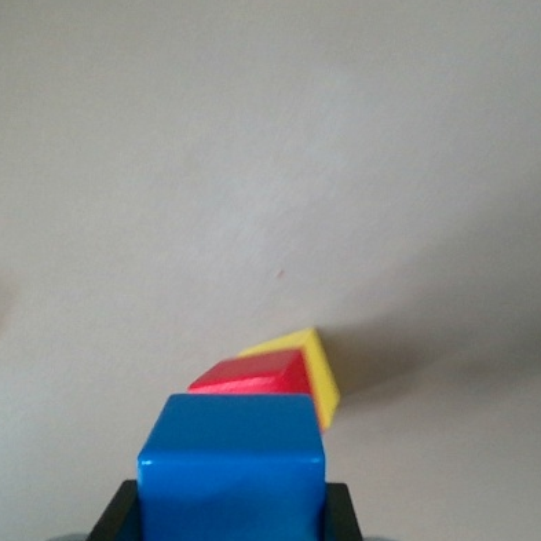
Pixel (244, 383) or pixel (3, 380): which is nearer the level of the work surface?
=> Pixel (3, 380)
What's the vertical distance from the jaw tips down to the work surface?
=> About 17.6 cm
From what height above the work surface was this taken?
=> About 31.8 cm
